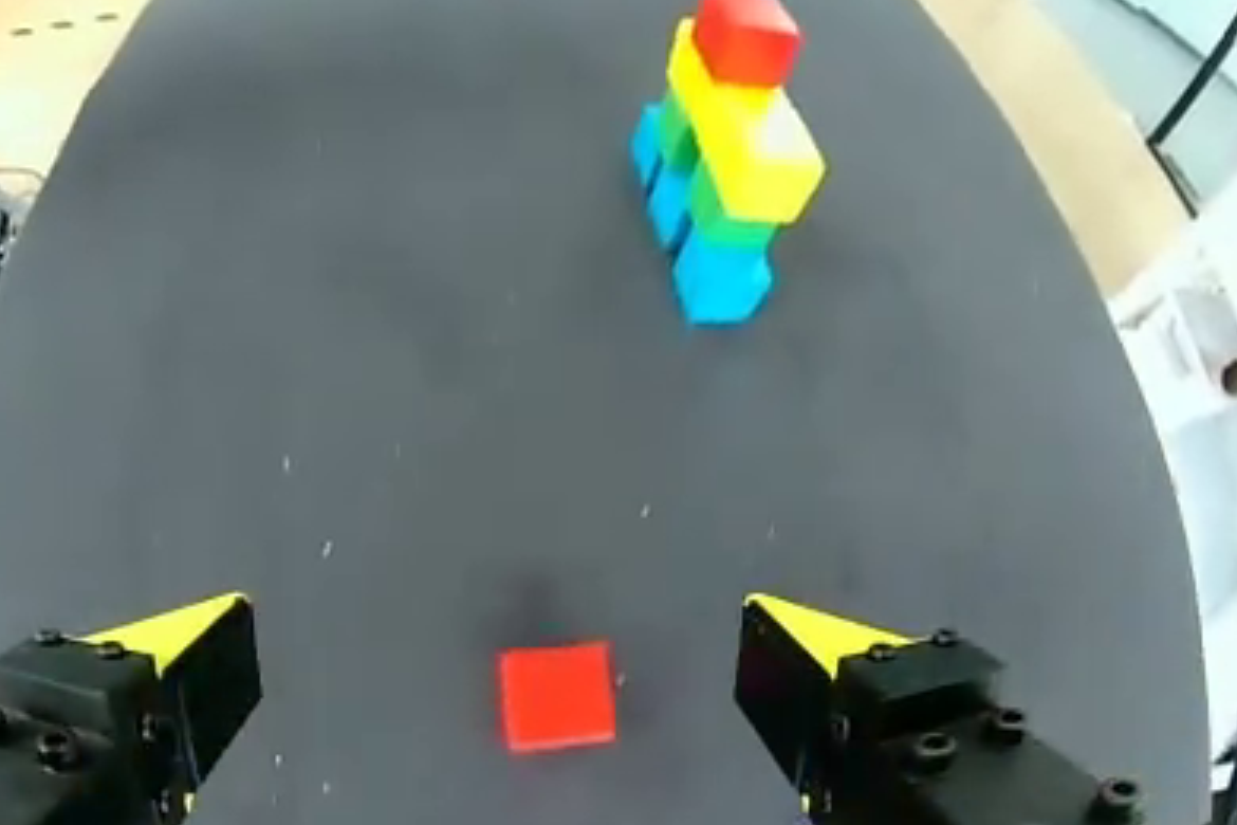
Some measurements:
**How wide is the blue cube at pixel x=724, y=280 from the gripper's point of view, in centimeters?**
4.1

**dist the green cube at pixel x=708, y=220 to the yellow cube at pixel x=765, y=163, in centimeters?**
4.3

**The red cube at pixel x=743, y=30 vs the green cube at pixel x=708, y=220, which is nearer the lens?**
red cube

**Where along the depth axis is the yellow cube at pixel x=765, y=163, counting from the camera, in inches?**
8.5

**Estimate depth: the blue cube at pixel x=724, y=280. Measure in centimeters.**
26.6

